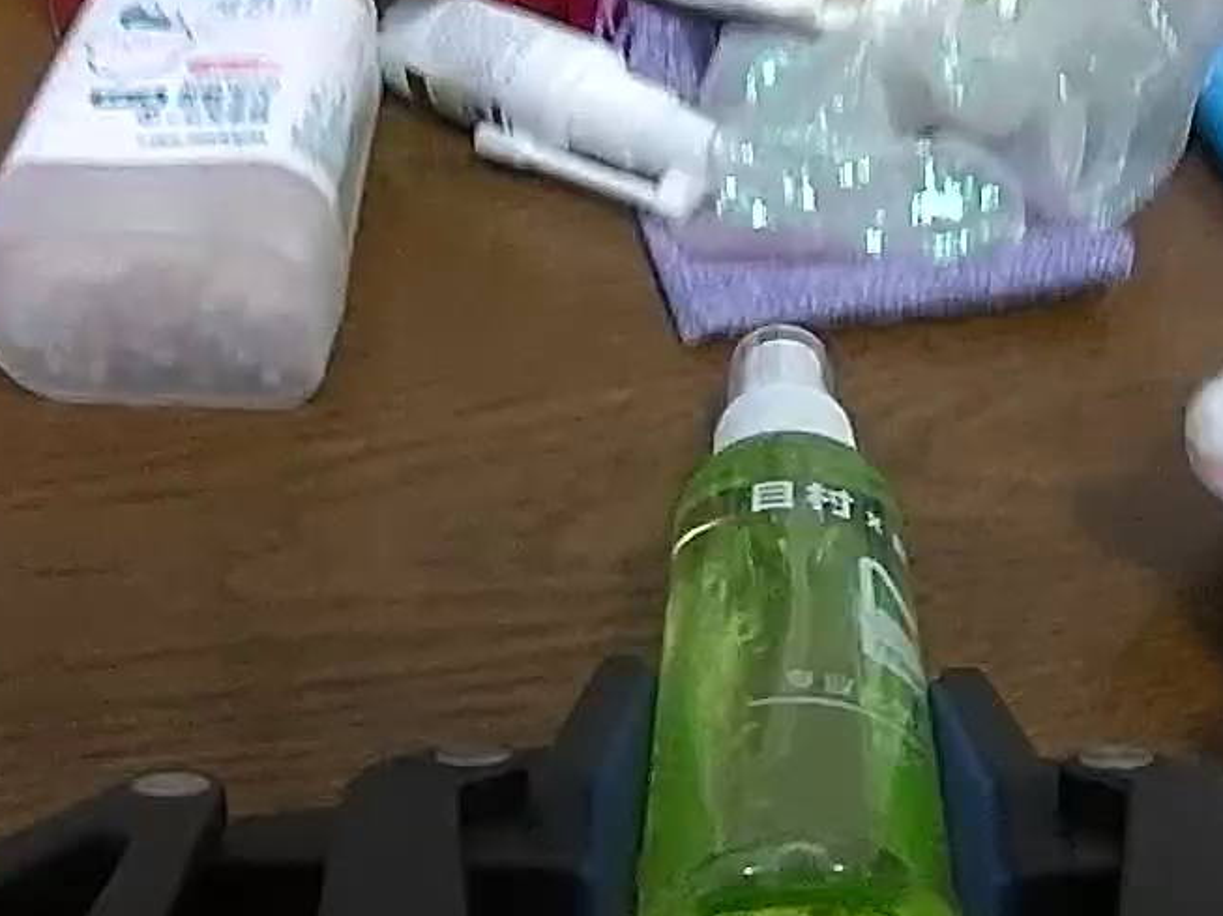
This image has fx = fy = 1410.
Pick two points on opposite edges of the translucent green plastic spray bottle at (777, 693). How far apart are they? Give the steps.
Actual size ≈ 2.6 cm
Edges: (655, 712), (922, 672)
Size in the image = sqrt((922 - 655)^2 + (712 - 672)^2) = 270 px
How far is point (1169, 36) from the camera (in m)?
0.28
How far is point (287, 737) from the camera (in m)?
0.18
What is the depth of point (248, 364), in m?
0.23
